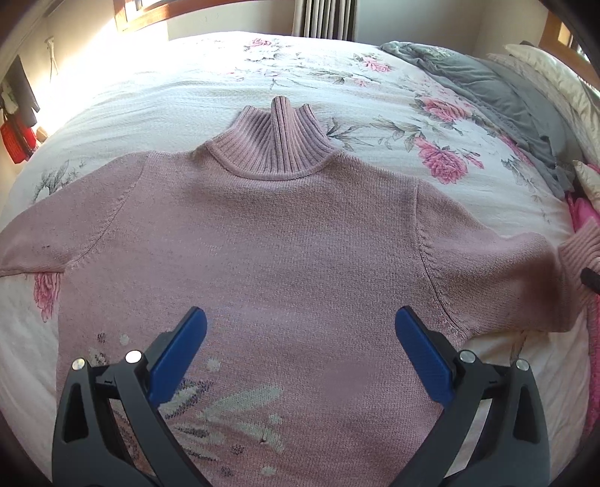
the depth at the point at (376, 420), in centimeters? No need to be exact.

The camera is 15 centimeters from the point at (376, 420).

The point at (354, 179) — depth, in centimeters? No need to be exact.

24 centimeters from the camera.

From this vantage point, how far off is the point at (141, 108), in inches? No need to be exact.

Approximately 12 inches.

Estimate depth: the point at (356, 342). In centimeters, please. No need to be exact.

18 centimeters from the camera.

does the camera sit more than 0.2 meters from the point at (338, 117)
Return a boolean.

true

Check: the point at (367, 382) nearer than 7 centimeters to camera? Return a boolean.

false

